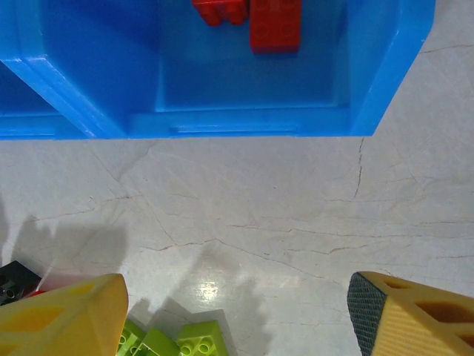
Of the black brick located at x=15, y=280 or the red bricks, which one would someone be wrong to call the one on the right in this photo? The black brick
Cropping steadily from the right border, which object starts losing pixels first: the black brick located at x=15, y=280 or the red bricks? The red bricks
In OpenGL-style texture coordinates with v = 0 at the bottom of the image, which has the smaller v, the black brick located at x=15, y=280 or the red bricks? The black brick
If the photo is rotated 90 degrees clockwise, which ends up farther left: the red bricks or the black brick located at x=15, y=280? The black brick
